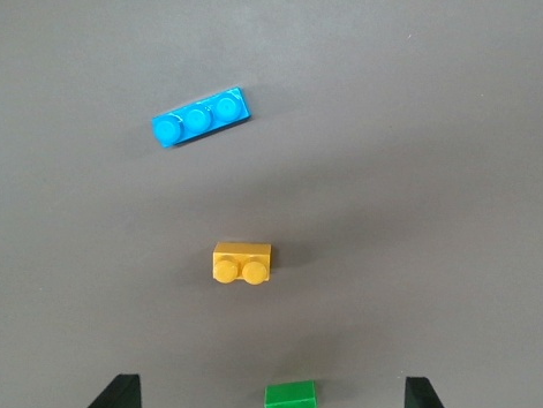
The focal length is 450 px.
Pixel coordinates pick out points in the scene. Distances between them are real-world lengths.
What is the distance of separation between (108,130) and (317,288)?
298 millimetres

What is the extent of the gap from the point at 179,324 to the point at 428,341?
316 millimetres

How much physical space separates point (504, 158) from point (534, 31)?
5.46 inches

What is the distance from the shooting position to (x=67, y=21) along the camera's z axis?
0.473 metres

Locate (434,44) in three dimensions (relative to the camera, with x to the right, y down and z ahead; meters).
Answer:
(0.175, -0.171, 0.471)

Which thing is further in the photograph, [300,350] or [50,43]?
[300,350]

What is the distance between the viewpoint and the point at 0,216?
20.65 inches

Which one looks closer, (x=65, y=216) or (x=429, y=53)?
(x=429, y=53)

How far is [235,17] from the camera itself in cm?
46.9

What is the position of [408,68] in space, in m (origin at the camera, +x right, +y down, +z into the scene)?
(0.149, -0.146, 0.477)

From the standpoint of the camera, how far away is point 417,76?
479 millimetres

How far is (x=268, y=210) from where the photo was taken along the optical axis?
517 mm

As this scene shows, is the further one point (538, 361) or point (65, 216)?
point (538, 361)

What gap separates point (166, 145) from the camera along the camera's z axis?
459 millimetres

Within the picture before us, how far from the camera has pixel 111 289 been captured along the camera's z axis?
544mm

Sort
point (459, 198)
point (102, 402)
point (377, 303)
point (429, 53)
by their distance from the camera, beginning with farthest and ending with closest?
point (377, 303)
point (459, 198)
point (429, 53)
point (102, 402)

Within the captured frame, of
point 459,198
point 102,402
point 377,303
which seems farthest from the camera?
point 377,303

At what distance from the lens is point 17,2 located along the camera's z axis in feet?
1.542

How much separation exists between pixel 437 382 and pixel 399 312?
0.390 feet

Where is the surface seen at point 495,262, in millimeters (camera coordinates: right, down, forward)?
(276, 72, 529)

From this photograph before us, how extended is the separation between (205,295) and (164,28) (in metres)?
0.302

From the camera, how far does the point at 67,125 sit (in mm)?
498

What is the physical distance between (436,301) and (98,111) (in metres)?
0.452
